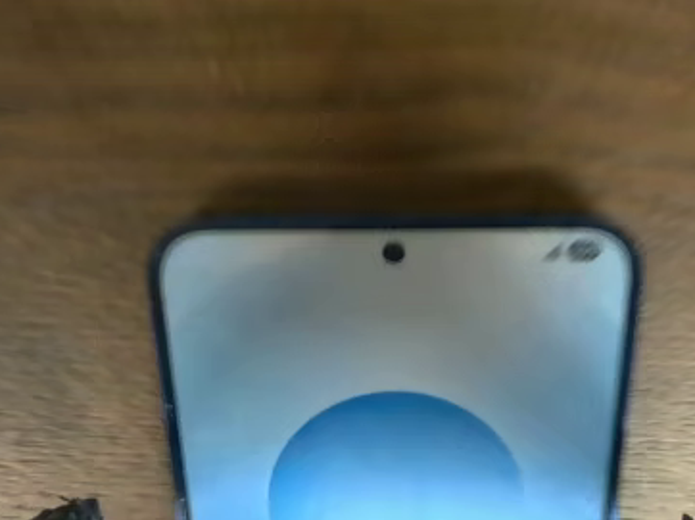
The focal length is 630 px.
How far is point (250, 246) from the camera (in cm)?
9.5
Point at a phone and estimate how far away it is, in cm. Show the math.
Pixel: (394, 359)
Edge pixels: (171, 446), (621, 446)
Size in pixels = 621 − 171 = 450 px
True size ≈ 7.6 cm
Depth = focal length × true size / size in pixels = 630 × 7.6 / 450 = 10.6 cm
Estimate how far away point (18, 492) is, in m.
0.116
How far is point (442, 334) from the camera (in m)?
0.099
